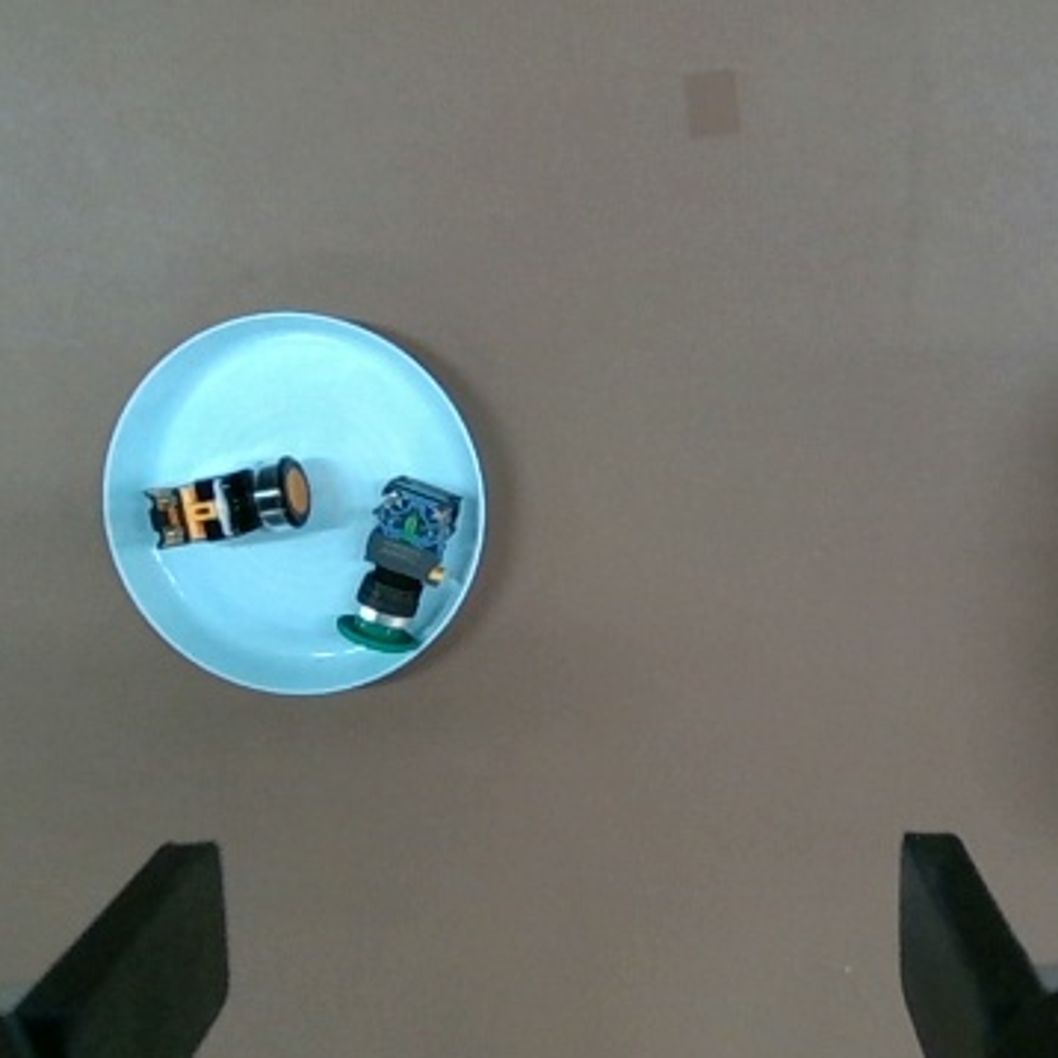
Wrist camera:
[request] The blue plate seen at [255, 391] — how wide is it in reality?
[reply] Best guess: 185 millimeters.
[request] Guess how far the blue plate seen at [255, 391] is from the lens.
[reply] Close to 559 millimeters.
